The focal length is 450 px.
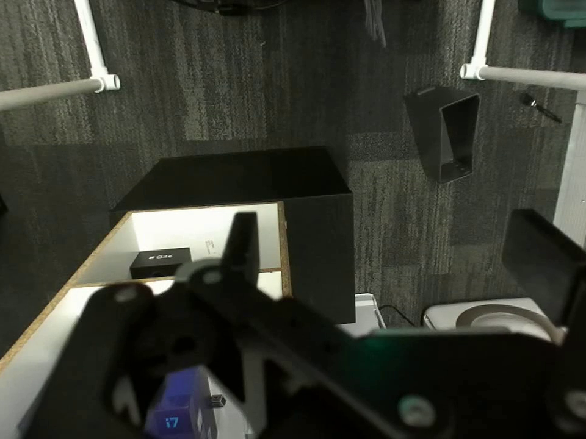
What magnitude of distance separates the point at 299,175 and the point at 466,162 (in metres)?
0.527

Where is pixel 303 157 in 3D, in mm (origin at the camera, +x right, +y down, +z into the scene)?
(30, -173, 1241)

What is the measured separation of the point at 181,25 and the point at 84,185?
54.4 cm

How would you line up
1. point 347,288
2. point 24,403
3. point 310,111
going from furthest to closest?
point 310,111 > point 347,288 > point 24,403

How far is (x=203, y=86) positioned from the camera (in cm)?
127.8

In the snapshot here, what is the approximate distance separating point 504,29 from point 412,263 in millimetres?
765

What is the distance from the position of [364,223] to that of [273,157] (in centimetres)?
38.9

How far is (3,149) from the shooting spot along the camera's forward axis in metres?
1.318

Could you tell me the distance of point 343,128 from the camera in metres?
1.335

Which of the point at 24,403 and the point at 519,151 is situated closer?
the point at 24,403

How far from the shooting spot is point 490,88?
1.320 metres

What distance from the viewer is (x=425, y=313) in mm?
1532

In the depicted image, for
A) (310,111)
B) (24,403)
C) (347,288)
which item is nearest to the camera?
(24,403)

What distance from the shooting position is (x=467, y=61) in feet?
4.213

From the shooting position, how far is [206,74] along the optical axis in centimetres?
126.7

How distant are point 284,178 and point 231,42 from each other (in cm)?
45.6

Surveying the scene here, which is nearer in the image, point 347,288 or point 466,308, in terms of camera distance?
point 347,288

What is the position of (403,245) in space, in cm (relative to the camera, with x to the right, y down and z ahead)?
(36.8, 8.7, 148.0)

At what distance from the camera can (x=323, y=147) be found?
4.424ft

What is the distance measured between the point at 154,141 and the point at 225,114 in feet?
0.729

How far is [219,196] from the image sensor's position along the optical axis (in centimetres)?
96.9

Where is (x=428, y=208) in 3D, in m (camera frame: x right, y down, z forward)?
(0.443, -0.035, 1.442)
